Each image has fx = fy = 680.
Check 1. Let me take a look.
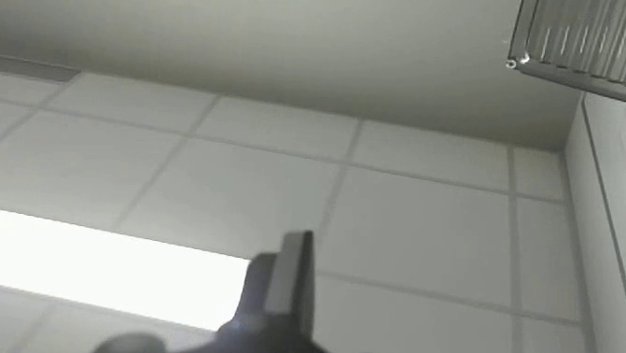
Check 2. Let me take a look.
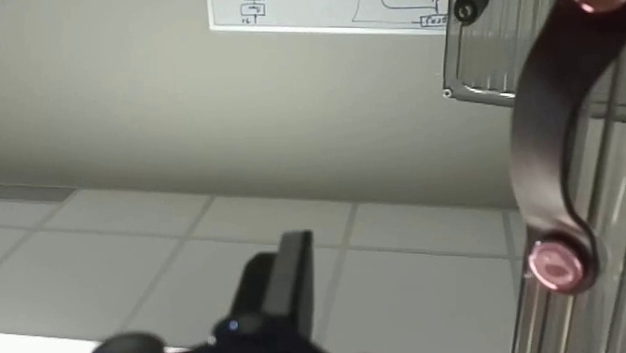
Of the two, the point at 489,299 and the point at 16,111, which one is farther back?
the point at 16,111
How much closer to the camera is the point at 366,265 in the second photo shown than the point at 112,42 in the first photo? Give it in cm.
44 cm
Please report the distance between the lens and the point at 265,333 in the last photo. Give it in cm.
around 11 cm
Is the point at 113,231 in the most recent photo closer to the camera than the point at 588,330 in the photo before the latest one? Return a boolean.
false
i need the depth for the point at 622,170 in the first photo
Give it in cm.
around 179 cm
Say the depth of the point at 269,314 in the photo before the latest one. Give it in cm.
around 12 cm
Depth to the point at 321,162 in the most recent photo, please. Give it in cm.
around 274 cm
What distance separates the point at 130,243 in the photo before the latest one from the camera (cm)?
around 213 cm
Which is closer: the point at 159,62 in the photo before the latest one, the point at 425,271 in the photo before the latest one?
the point at 425,271 in the photo before the latest one
